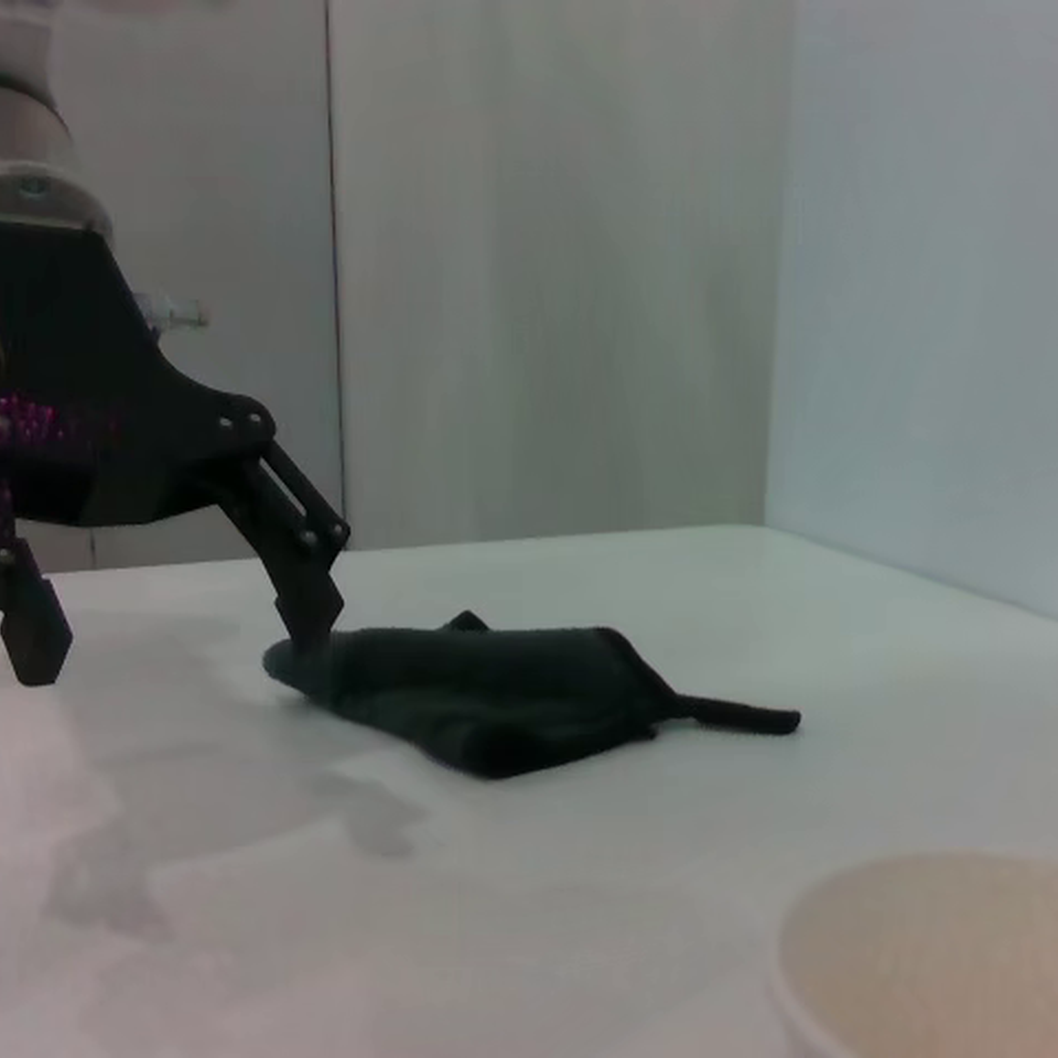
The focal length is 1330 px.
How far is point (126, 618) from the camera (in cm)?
61.2
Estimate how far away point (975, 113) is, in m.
0.69
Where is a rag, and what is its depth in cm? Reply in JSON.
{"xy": [499, 691], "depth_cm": 46.8}
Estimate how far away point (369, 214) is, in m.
1.67
